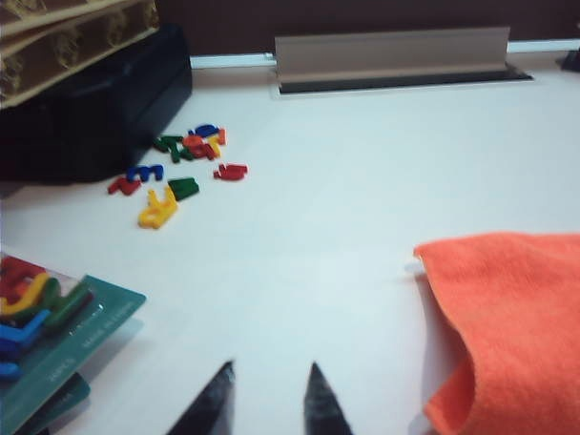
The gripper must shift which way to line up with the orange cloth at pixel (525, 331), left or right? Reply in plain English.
Measured against the claw, the orange cloth at pixel (525, 331) lies right.
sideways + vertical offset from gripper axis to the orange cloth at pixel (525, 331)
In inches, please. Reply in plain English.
To center the orange cloth at pixel (525, 331) on the tool axis, the gripper moves 4 inches to the right and 3 inches down.
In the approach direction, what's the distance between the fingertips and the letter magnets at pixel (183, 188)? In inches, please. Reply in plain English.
The remaining forward travel before the fingers are even with the letter magnets at pixel (183, 188) is 11 inches.
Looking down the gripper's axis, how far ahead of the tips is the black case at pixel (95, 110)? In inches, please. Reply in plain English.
Along the gripper's pointing direction, the black case at pixel (95, 110) lies ahead of the fingertips by 12 inches.
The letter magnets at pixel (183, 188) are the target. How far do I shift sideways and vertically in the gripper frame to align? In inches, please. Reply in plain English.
The sideways and vertical offset from the gripper's axis to the letter magnets at pixel (183, 188) is 4 inches to the left and 4 inches down.
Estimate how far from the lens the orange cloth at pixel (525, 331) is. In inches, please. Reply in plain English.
The orange cloth at pixel (525, 331) lies at roughly 8 inches from the camera.
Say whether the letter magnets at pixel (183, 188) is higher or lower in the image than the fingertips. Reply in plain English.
The letter magnets at pixel (183, 188) is higher in the image.
